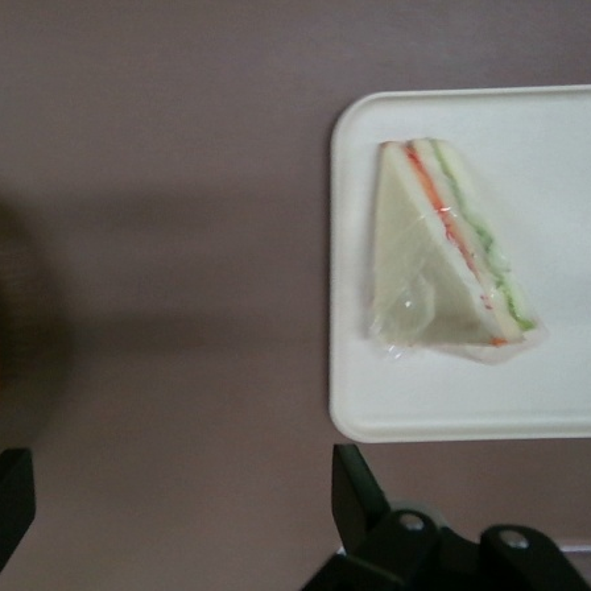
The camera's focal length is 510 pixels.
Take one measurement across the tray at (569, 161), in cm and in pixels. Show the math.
True size ≈ 27.0 cm
Edge pixels: (499, 90), (499, 438)
Size in pixels = 438 - 90 = 348 px
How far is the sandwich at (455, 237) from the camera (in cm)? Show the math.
True size ≈ 14.4 cm
Edge pixels: (455, 149), (455, 344)
Size in pixels = 344 - 149 = 195 px
Distance = focal length × true size / size in pixels = 510 × 14.4 / 195 = 37.7 cm
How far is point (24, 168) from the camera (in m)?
0.368
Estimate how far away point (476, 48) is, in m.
0.337
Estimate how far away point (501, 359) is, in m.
0.398
